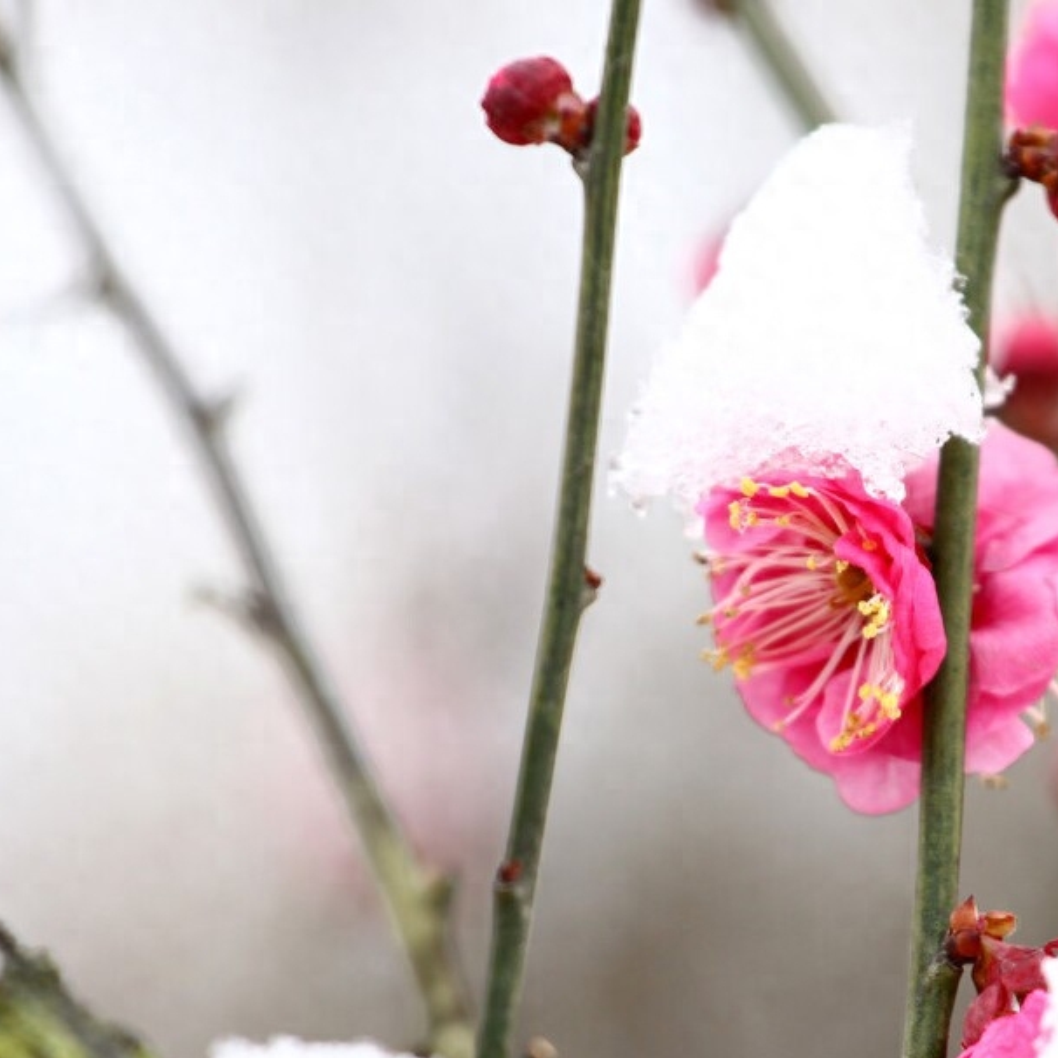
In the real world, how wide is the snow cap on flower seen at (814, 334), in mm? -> Around 20 mm, I'd say.
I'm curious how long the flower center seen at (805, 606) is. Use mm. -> 21 mm, roughly.
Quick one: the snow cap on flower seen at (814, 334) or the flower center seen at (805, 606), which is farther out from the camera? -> The flower center, I'd say.
